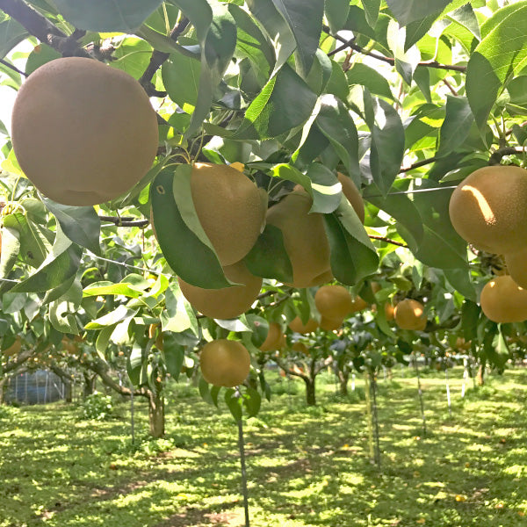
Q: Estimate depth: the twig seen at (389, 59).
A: The depth is 1.27 m.
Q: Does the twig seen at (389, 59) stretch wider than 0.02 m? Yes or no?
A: No.
